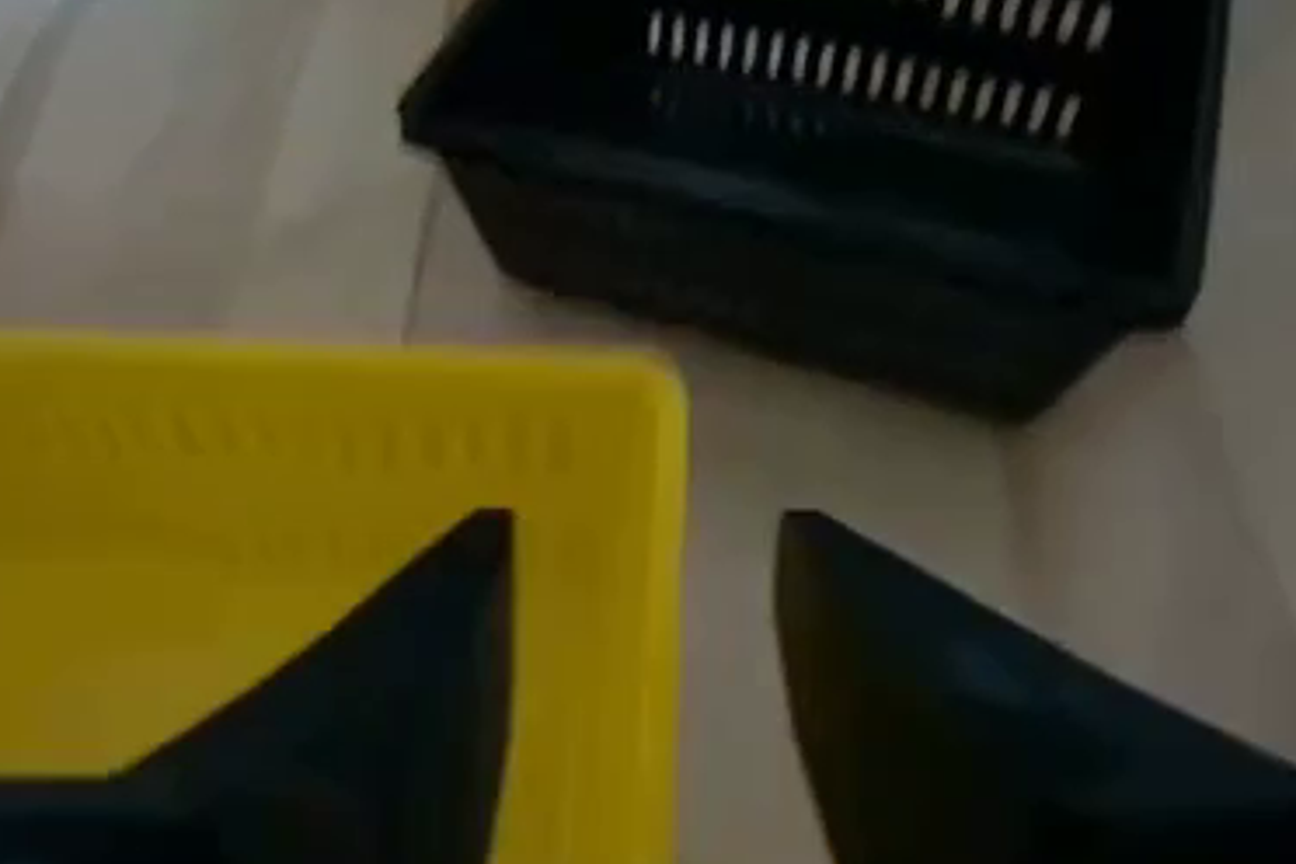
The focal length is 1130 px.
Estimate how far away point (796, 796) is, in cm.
19.9
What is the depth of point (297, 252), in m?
0.291
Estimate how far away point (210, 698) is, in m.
0.209
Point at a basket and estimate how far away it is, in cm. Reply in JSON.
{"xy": [820, 127], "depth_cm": 30.3}
